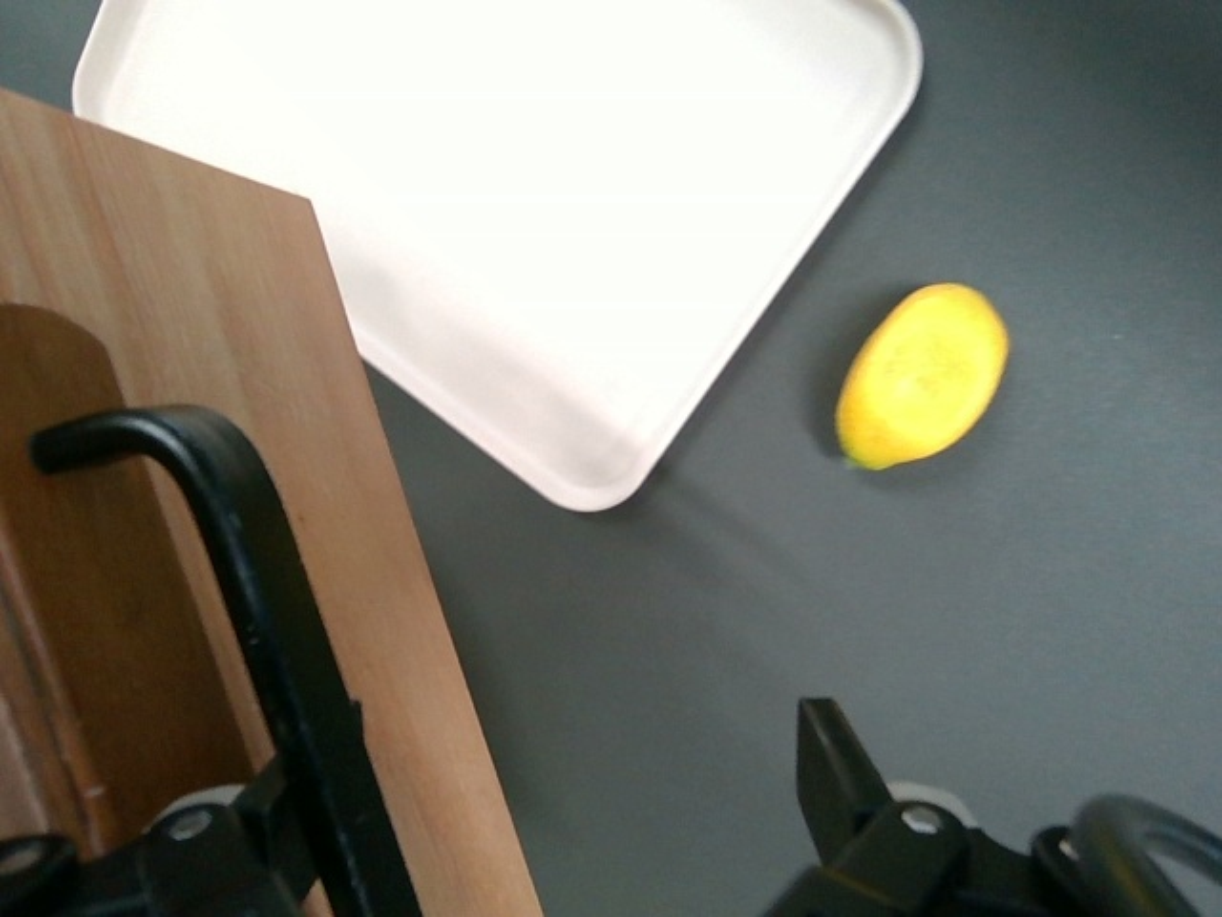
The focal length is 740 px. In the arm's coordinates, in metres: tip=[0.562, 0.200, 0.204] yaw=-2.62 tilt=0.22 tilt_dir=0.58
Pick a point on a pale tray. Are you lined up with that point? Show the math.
Pale tray: at (516, 190)
Where the gripper would land: (699, 502)
Gap right in the image ≈ -0.089 m
Gap up in the image ≈ 0.157 m
Image right, in the arm's axes = (cos(yaw), sin(yaw)) = (cos(-2.62), sin(-2.62)) = (-0.867, -0.498)
Image up, in the arm's axes = (-sin(yaw), cos(yaw)) = (0.498, -0.867)
Move = gap right * image right + gap up * image up = -0.089 * (-0.867, -0.498) + 0.157 * (0.498, -0.867) = (0.155, -0.092) m
Goal = tip + move = (0.562, 0.200) + (0.155, -0.092) = (0.717, 0.108) m
Distance to move = sqrt(0.155^2 + (-0.092)^2) = 0.180 m
Lined up (within 0.02 m)? 0.180 >= 0.02, so no
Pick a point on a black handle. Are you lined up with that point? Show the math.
Black handle: at (247, 575)
Where the gripper would land: (699, 502)
Gap right in the image ≈ -0.035 m
Gap up in the image ≈ 0.043 m (measured in the arm's xy plane; from this camera angle, the point appears below the landing spot)
Image right, in the arm's axes = (cos(yaw), sin(yaw)) = (cos(-2.62), sin(-2.62)) = (-0.867, -0.498)
Image up, in the arm's axes = (-sin(yaw), cos(yaw)) = (0.498, -0.867)
Move = gap right * image right + gap up * image up = -0.035 * (-0.867, -0.498) + 0.043 * (0.498, -0.867) = (0.052, -0.020) m
Goal = tip + move = (0.562, 0.200) + (0.052, -0.020) = (0.614, 0.180) m
Distance to move = sqrt(0.052^2 + (-0.020)^2) = 0.056 m
Lined up (within 0.02 m)? 0.056 >= 0.02, so no
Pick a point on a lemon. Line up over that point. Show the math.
Lemon: at (921, 375)
Where the gripper would land: (699, 502)
Gap right in the image ≈ 0.097 m
Gap up in the image ≈ 0.064 m
Image right, in the arm's axes = (cos(yaw), sin(yaw)) = (cos(-2.62), sin(-2.62)) = (-0.867, -0.498)
Image up, in the arm's axes = (-sin(yaw), cos(yaw)) = (0.498, -0.867)
Move = gap right * image right + gap up * image up = 0.097 * (-0.867, -0.498) + 0.064 * (0.498, -0.867) = (-0.052, -0.104) m
Goal = tip + move = (0.562, 0.200) + (-0.052, -0.104) = (0.510, 0.096) m
Distance to move = sqrt((-0.052)^2 + (-0.104)^2) = 0.116 m
Lined up before the move (within 0.02 m)? 0.116 >= 0.02, so no
